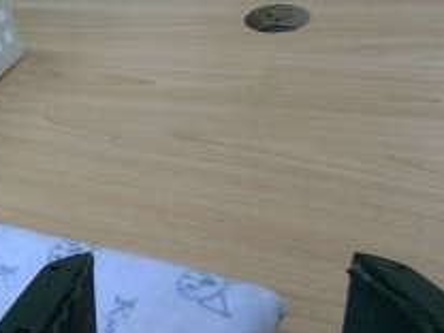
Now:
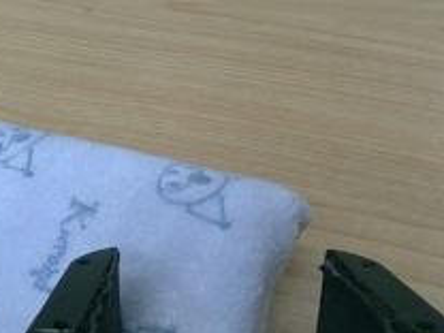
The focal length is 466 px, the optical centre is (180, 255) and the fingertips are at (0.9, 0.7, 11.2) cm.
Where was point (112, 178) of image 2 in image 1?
[144, 281]
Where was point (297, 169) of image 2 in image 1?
[279, 269]
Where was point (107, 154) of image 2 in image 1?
[140, 264]
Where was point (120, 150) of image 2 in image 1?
[150, 261]
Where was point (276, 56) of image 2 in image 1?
[262, 178]
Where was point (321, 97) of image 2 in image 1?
[296, 211]
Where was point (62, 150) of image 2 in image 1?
[107, 261]
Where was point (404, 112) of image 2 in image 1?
[359, 224]
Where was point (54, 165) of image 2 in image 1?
[101, 272]
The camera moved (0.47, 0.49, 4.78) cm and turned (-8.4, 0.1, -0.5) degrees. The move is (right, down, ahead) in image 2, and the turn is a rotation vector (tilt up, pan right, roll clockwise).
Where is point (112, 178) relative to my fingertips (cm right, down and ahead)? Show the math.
Match in image 1: (144, 281)
Lens distortion: small
With the camera's turn undone = (144, 281) rotated by (8.4, -0.1, 0.5) degrees = (143, 212)
Shift in y = 212 − 178 = 34 px
Pixels from centre = 212 − 255 = -43 px
Depth = (focal length × move down − pixels from centre × move ahead) / shift = (466 × 0.49 − (-43) × 4.78) / 34 = (228.34 − (-205.54)) / 34 = 433.88 / 34 = 12.8 cm
Right of the camera = (x − centre x) × depth / focal length = (112 − 180) × 12.8 / 466 = -1.9 cm
Down from the camera = (y − centre y) × depth / focal length = (178 − 255) × 12.8 / 466 = -2.1 cm
Offset = (right, down, depth) − fingertips = (-1.9, -2.1, 12.8) − (0.9, 0.7, 11.2) = (-2.8, -2.8, 1.6) cm
Is that point where the fingertips would close? no
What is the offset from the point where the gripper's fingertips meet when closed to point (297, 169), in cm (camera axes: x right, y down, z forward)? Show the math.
Match in image 1: (279, 269)
Lens distortion: small
With the camera's turn undone = (279, 269) rotated by (8.4, -0.1, 0.5) degrees = (279, 201)
Shift in y = 201 − 169 = 32 px
Pixels from centre = 201 − 255 = -54 px
Depth = (focal length × move down − pixels from centre × move ahead) / shift = (466 × 0.49 − (-54) × 4.78) / 32 = (228.34 − (-258.12)) / 32 = 486.46 / 32 = 15.2 cm
Right of the camera = (x − centre x) × depth / focal length = (297 − 180) × 15.2 / 466 = 3.8 cm
Down from the camera = (y − centre y) × depth / focal length = (169 − 255) × 15.2 / 466 = -2.8 cm
Offset = (right, down, depth) − fingertips = (3.8, -2.8, 15.2) − (0.9, 0.7, 11.2) = (2.9, -3.5, 4.0) cm
Is that point where the fingertips would close? no
